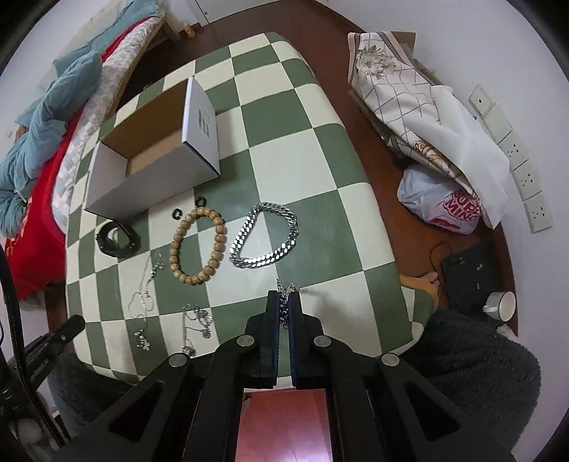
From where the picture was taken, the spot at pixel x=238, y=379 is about 6.1 cm away.
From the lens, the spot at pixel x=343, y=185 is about 20.4 cm away.
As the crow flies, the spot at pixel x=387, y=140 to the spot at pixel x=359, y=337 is 58.9 cm.
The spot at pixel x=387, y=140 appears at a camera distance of 54.9 cm.
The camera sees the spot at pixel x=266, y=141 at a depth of 23.1 cm.
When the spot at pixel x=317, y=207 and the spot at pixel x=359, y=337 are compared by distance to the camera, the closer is the spot at pixel x=359, y=337.
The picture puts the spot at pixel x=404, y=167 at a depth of 62.7 cm.
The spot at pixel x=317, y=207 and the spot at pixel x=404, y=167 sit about 60.8 cm from each other.
